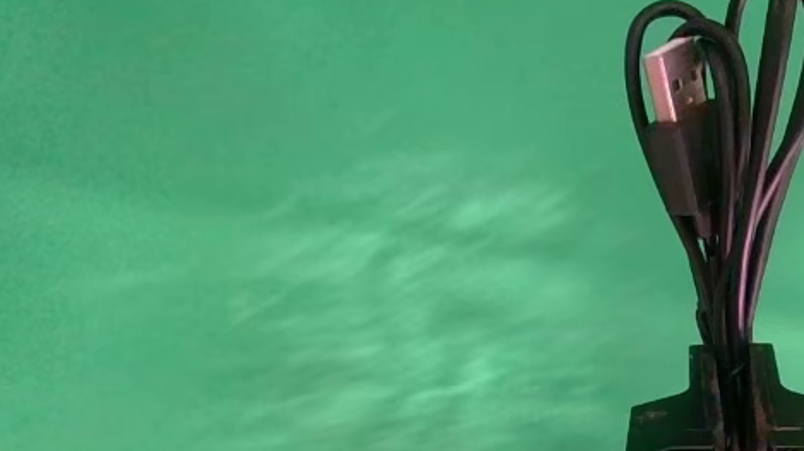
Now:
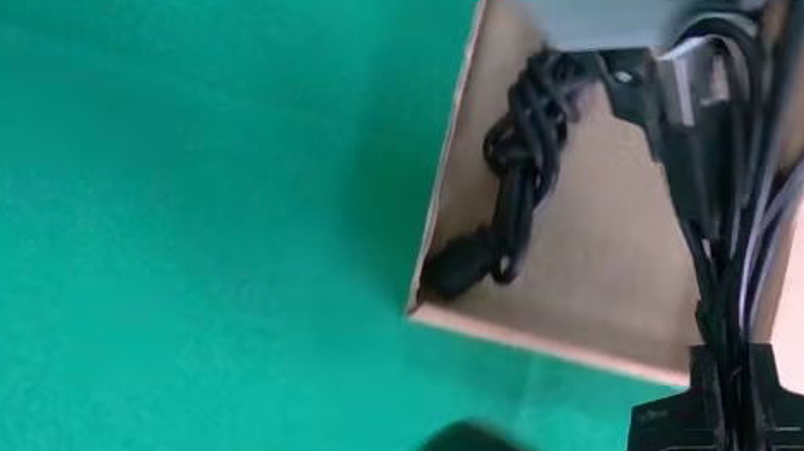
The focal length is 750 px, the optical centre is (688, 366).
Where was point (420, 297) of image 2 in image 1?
out of view
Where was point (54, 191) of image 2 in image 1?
out of view
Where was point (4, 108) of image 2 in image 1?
out of view
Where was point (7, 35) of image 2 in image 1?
out of view
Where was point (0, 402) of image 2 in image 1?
out of view
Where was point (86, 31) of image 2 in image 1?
out of view
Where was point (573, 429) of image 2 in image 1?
out of view
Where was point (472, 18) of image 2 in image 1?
out of view
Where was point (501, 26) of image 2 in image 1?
out of view
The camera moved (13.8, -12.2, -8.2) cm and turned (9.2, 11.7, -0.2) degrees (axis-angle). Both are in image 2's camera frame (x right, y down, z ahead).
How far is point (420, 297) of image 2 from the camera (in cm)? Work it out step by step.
In image 1: out of view, so can't triangulate
Estimated depth ≈ 35.5 cm
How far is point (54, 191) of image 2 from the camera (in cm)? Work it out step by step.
In image 1: out of view, so can't triangulate
Estimated depth ≈ 30.1 cm
